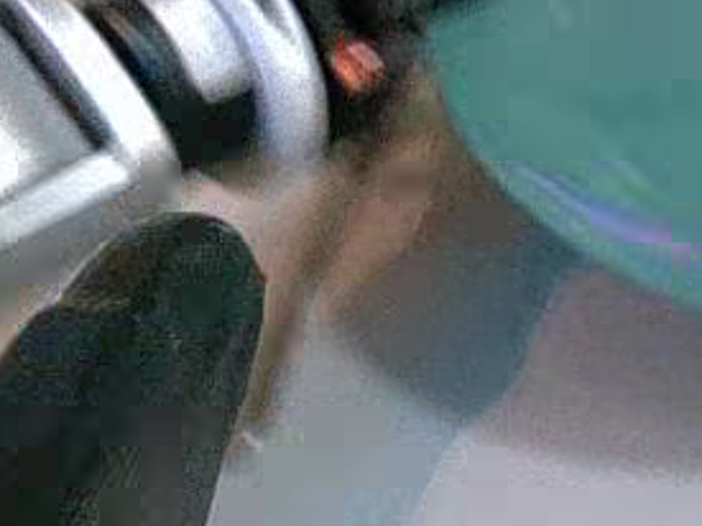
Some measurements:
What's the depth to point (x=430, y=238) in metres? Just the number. 0.296
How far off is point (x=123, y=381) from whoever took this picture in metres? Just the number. 0.074
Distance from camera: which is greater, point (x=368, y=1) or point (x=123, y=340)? point (x=368, y=1)
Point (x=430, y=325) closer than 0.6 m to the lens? Yes
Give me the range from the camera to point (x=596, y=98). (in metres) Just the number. 0.259
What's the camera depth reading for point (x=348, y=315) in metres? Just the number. 0.290
